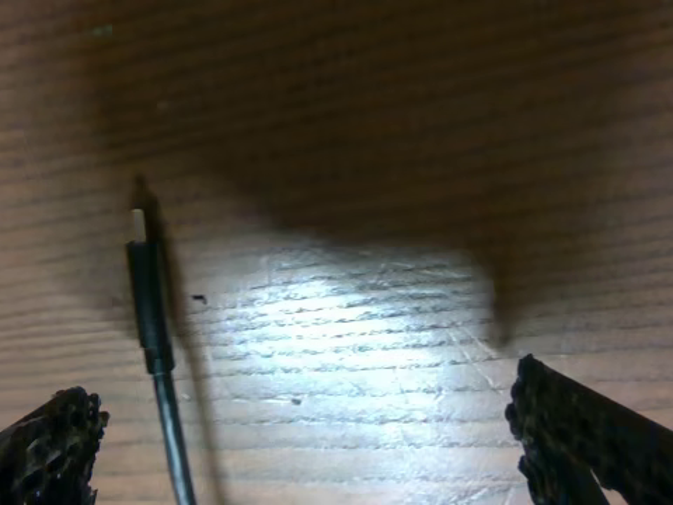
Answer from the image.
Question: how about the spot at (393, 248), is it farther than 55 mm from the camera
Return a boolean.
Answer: true

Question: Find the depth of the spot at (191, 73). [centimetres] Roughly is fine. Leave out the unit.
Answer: 9

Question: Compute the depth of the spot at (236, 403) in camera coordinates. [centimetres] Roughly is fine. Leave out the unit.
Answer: 12

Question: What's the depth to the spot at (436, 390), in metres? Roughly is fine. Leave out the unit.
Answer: 0.11

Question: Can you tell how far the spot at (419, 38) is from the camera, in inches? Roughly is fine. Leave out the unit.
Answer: 3

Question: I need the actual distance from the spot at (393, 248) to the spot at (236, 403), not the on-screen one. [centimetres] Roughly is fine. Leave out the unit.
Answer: 6

